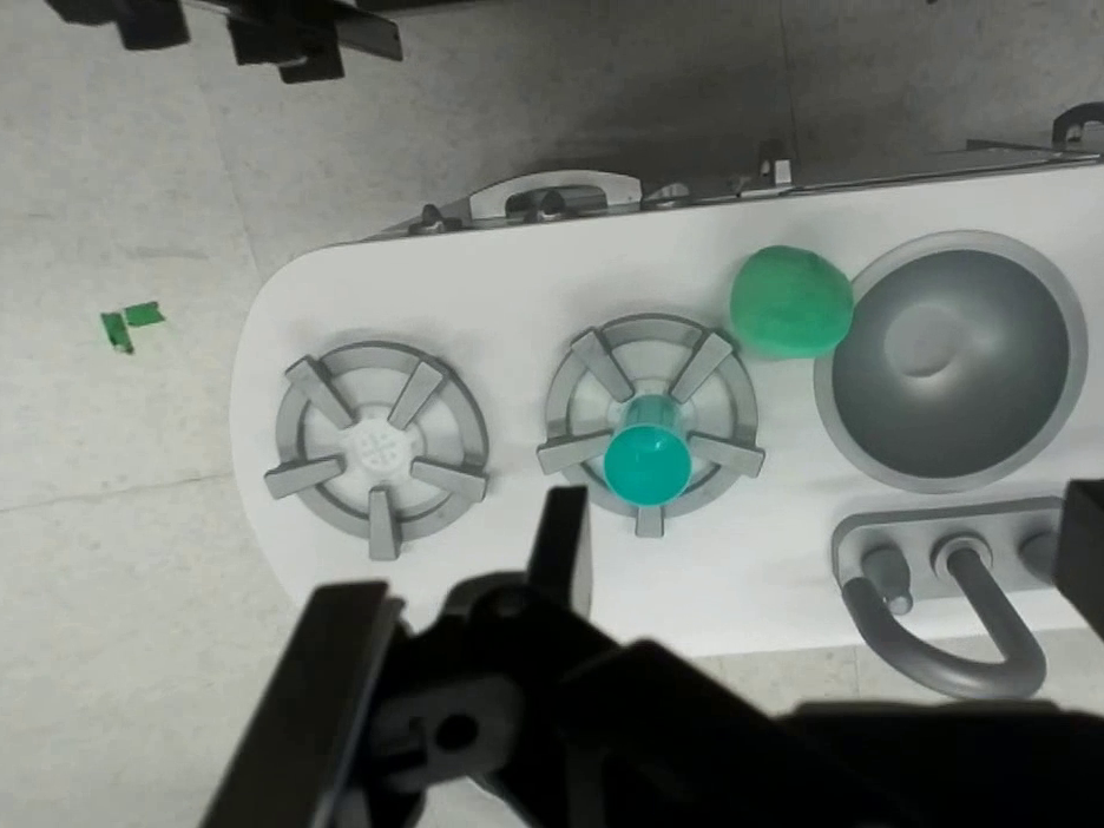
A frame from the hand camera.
Is the green plush toy skinnier than 2.9 cm?
Options: No | Yes
No
Which way must the green plush toy move to reach the sink at [973, 378], left or right?
Options: left | right
right
